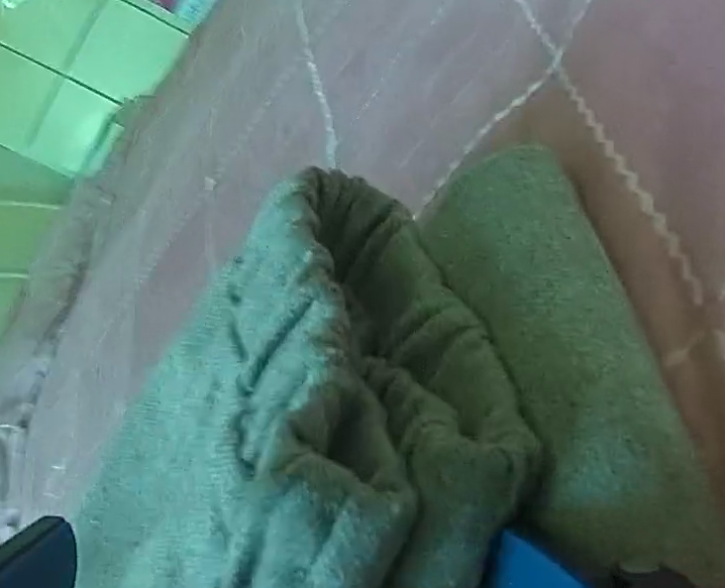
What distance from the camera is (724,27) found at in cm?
19.6

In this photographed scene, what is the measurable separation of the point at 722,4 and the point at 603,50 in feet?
0.180

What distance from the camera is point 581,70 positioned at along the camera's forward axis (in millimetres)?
258

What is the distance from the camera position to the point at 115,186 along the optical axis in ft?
4.343

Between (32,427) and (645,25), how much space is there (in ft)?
3.039

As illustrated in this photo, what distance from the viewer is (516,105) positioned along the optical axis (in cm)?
29.0

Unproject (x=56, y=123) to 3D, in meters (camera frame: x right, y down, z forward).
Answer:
(-0.866, -0.504, 2.015)

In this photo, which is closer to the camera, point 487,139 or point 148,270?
point 487,139

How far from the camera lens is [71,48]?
187.9 centimetres

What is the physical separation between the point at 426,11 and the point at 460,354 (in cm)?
31.0

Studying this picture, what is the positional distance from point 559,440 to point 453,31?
0.925 feet

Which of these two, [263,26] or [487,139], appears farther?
[263,26]

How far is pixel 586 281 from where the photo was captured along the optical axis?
175 millimetres

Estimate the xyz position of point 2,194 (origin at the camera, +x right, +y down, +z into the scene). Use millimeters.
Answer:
(-957, -284, 1864)

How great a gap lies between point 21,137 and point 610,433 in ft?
7.217

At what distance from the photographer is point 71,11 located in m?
1.814

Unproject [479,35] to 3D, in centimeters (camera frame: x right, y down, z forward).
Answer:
(5.8, -12.5, 34.9)

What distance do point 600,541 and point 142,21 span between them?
78.55 inches

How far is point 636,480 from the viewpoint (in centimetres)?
13.7

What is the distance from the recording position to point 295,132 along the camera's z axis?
52.3cm
